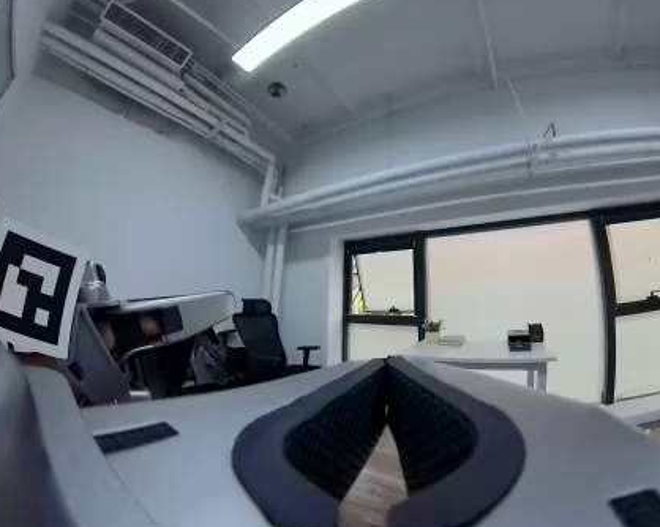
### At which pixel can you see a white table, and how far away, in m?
(487, 354), 1.14 m

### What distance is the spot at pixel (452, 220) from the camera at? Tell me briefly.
About 1.84 m from the camera.

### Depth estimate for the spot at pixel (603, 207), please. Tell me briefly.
It's about 1.14 m away.

